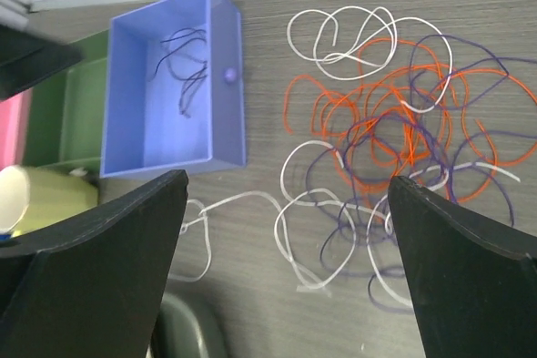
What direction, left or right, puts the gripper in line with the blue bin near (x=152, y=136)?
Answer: left
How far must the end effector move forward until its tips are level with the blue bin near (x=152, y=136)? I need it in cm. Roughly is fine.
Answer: about 25 centimeters
